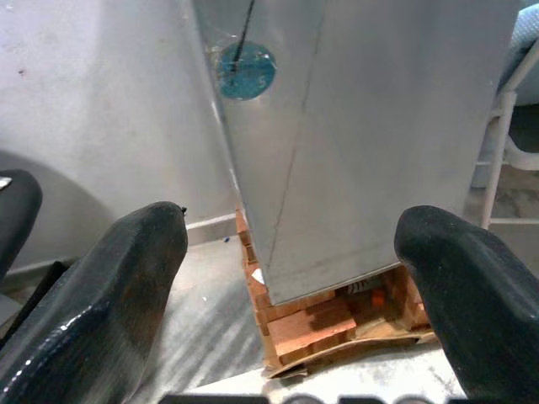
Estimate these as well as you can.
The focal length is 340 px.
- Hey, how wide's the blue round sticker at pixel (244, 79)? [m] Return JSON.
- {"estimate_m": 0.069}
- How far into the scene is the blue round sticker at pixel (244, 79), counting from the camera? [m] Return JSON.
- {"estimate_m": 0.414}
